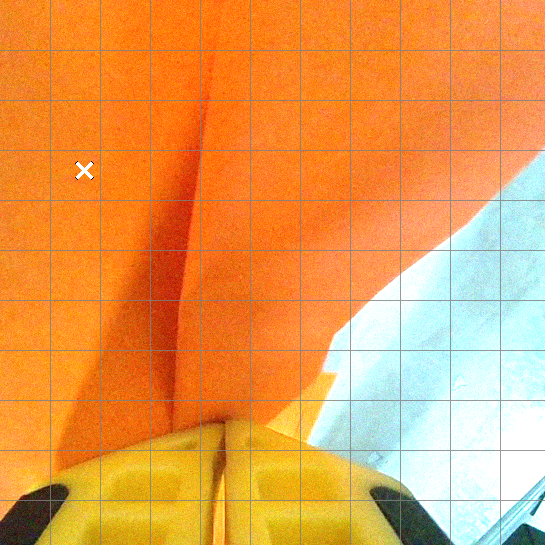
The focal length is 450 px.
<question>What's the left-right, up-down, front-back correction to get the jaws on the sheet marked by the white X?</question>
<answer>left 1.6 cm / up 6.0 cm / back 1.6 cm</answer>
